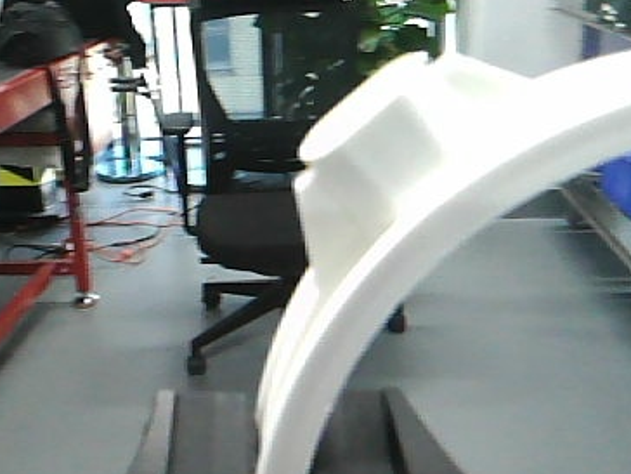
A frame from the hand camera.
Report the depth value at the surface at (x=70, y=422). (Unit: metres) Answer: It's 2.04 metres away.
How distant is the surface at (x=312, y=52) from the surface at (x=115, y=379)? (Unit: metres) Answer: It comes to 1.02 metres.
What distance separates the surface at (x=241, y=124) from the camera? (Unit: metres) Answer: About 2.38 metres.
